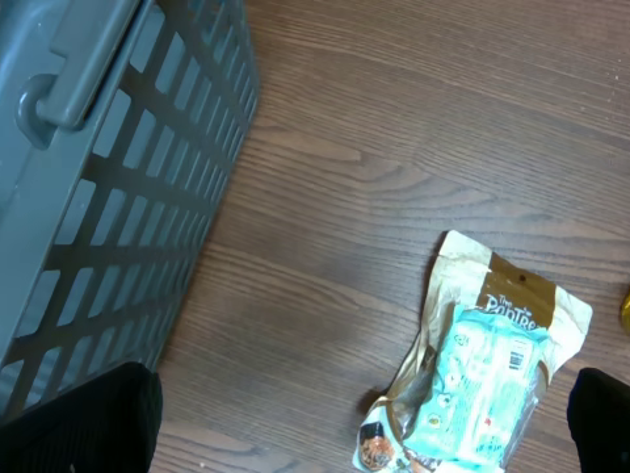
Question: Find the depth of point (432, 38). I need it in mm.
Answer: 399 millimeters.

Question: Find the depth of point (189, 33). I need it in mm.
Answer: 214 millimeters.

Question: Find the depth of point (442, 122). I need it in mm.
Answer: 393 millimeters.

Question: Find the depth of point (402, 396). I need it in mm.
Answer: 365 millimeters.

Question: Find the depth of point (474, 162). I need it in mm.
Answer: 388 millimeters.

Question: Find the depth of point (404, 400). I need it in mm.
Answer: 361 millimeters.

